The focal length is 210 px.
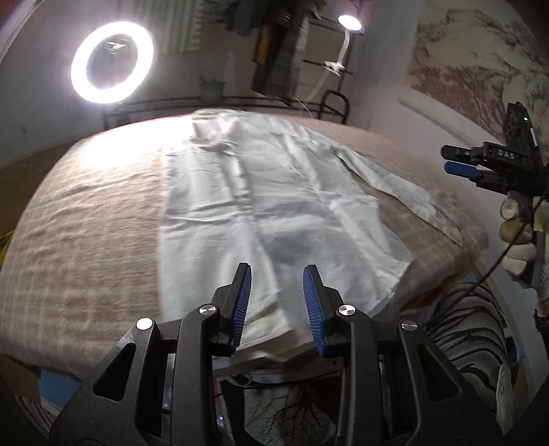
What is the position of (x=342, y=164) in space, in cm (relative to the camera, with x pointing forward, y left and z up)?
(42.2, -14.2, 11.2)

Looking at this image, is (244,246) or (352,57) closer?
(244,246)

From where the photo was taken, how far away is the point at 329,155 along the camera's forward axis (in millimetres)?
433

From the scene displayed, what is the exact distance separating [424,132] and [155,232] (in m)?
1.378

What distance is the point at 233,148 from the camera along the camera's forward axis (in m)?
0.387

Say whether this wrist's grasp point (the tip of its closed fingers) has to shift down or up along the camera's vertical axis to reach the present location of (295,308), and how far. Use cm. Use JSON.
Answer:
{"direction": "down", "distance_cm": 4.9}

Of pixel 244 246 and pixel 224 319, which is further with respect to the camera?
pixel 244 246

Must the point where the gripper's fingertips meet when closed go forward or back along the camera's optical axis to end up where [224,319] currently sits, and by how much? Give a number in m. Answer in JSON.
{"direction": "back", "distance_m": 0.058}

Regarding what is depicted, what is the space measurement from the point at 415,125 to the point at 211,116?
1.196 meters

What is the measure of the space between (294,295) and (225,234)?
0.097 m

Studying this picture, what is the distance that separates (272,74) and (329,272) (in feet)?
3.286

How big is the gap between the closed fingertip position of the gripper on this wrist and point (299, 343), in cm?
7.0

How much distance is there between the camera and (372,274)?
22.3 cm

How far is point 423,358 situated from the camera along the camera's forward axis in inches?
1.94

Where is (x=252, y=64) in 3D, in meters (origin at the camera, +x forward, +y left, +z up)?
(1.232, 0.166, 1.109)

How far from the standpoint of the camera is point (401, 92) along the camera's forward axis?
103.5cm

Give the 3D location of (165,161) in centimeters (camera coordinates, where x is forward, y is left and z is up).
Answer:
(32.0, 19.0, 9.6)

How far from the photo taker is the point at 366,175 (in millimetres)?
399

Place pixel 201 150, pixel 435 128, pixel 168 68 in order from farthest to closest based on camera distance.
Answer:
1. pixel 168 68
2. pixel 435 128
3. pixel 201 150

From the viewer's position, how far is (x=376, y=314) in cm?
19.0

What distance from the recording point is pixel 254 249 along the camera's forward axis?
21.0cm

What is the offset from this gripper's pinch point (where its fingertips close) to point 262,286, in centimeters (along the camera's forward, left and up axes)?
(5.0, 1.1, -2.7)

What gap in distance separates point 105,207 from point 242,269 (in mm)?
271

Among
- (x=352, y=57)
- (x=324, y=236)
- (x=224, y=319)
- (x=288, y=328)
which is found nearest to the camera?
(x=224, y=319)

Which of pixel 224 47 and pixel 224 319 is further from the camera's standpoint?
pixel 224 47

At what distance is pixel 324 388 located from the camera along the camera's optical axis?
31.0 cm

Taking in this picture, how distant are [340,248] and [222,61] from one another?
151.2 centimetres
